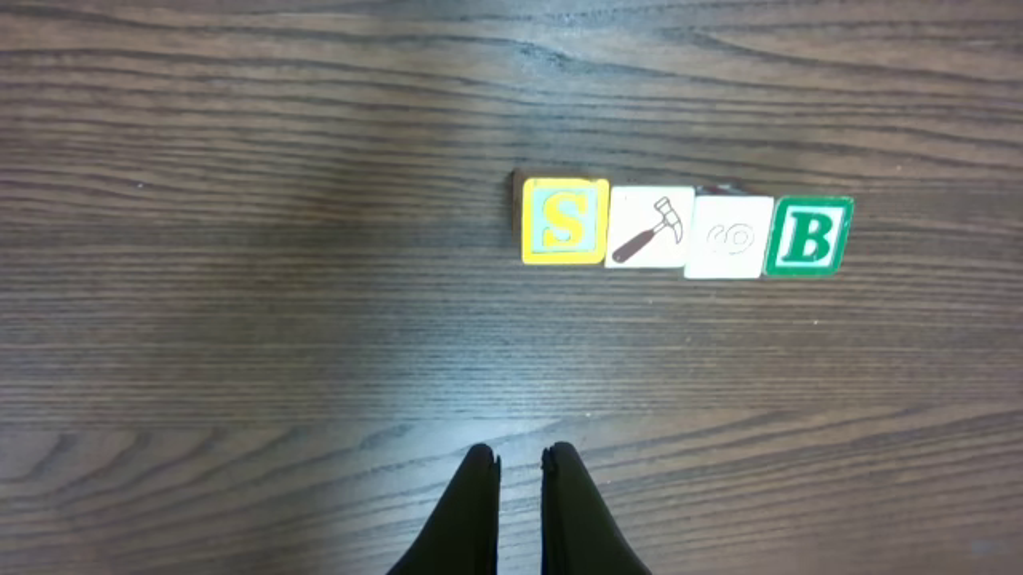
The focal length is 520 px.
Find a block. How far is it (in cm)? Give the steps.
Location: (651, 208)
Edges: (607, 226), (689, 228)
Span in pixels = sqrt((689 - 607)^2 + (228 - 226)^2) = 82 px
True span ≈ 2.9 cm
Distance = focal length * true span / span in pixels = 520 * 2.9 / 82 = 18.4 cm
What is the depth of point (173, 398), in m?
0.22
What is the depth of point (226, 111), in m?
0.18
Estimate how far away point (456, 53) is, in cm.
18.3
